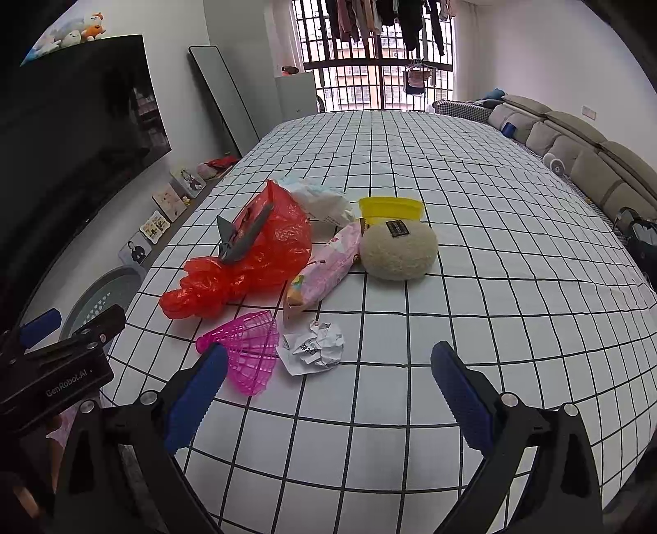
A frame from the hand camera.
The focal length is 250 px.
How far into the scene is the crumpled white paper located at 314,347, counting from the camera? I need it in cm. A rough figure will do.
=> 17 cm.
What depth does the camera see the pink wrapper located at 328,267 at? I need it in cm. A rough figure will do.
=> 22 cm.
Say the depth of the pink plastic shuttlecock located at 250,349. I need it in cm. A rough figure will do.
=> 20 cm.
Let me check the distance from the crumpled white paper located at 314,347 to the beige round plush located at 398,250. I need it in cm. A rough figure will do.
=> 11 cm.
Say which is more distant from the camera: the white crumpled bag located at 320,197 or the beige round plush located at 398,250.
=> The white crumpled bag.
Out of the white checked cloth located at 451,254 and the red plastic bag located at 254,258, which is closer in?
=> The red plastic bag.
